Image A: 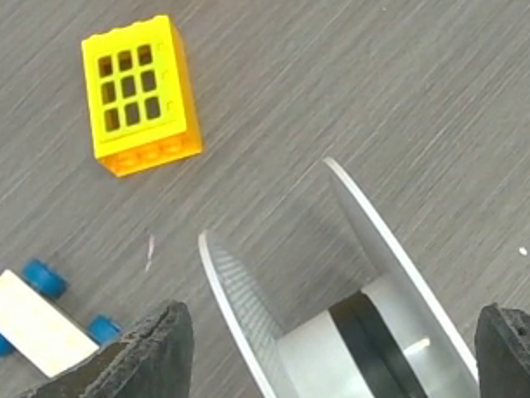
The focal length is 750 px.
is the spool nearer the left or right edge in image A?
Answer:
right
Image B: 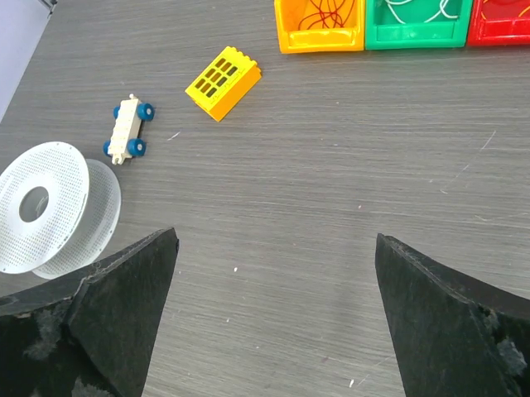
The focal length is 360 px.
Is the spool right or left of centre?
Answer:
left
